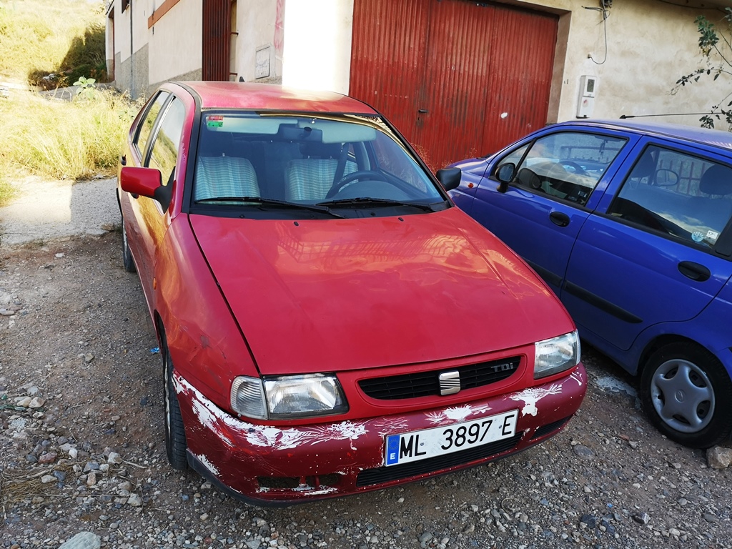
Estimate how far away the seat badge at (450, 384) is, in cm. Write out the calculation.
Edges: (449, 371), (449, 395)
True size ≈ 7.9 cm
Size in pixels = 395 - 371 = 24 px
Focal length ≈ 570 px
Depth = focal length · true size / size in pixels = 570 · 7.9 / 24 = 187.6 cm
